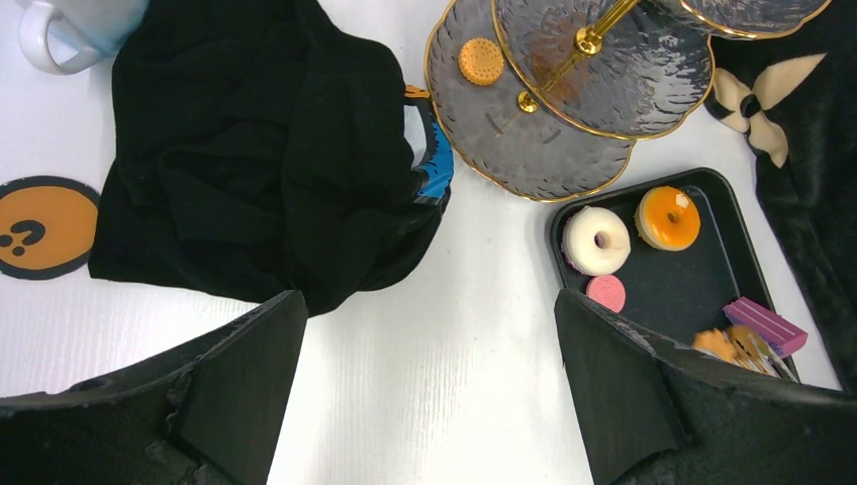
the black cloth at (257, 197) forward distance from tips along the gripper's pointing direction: 0.163 meters
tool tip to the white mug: 0.360 meters
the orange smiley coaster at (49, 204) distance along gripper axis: 0.163 meters
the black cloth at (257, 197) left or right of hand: left
